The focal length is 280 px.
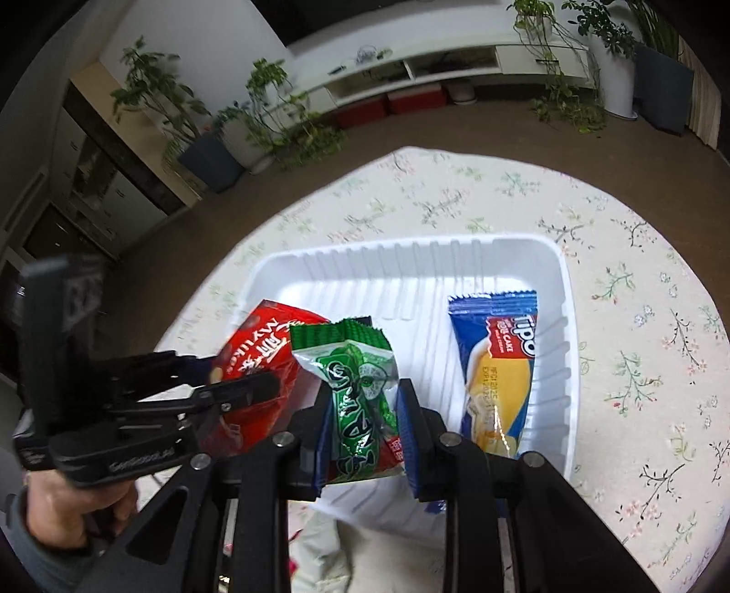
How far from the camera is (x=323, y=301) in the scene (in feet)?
0.83

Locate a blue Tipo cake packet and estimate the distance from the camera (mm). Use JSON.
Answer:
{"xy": [497, 370], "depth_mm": 136}

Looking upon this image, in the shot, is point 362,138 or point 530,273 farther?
point 362,138

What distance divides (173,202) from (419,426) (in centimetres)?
348.7

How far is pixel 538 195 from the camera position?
0.22 metres

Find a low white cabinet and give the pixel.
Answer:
(434, 64)

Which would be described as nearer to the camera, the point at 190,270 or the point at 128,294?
the point at 190,270

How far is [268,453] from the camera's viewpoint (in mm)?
66

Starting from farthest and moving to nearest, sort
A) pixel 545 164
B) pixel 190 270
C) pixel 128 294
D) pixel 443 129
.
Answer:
pixel 128 294 → pixel 190 270 → pixel 443 129 → pixel 545 164

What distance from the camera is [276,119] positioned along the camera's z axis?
1480mm

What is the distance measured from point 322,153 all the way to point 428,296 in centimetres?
173.6

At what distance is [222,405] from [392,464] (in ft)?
0.28

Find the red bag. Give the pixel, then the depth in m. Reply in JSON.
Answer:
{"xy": [260, 347], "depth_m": 0.159}

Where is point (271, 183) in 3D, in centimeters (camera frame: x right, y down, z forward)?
(-63.9, -90.0, 167.3)

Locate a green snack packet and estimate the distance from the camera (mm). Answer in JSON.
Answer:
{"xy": [361, 392], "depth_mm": 110}

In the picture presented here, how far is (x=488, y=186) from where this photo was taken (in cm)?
24.6

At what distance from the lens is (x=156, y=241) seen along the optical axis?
8.362ft

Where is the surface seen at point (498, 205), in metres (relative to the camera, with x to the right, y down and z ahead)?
(0.126, -0.105, 0.231)

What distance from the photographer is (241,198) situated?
1.79m

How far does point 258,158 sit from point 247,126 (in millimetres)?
292

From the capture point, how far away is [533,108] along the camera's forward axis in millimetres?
1113
